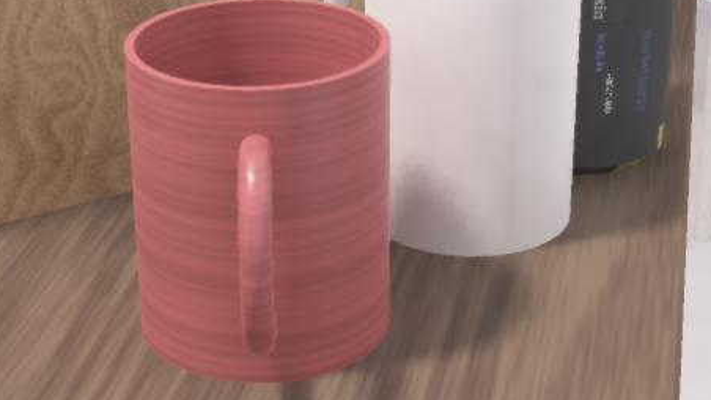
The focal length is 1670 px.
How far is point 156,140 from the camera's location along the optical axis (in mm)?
527

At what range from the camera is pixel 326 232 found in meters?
0.534

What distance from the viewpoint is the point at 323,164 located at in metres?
0.523

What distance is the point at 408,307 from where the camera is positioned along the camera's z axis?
59.6 centimetres

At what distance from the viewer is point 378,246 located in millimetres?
557

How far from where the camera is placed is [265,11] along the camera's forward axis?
583 millimetres

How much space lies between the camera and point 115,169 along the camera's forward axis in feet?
2.209
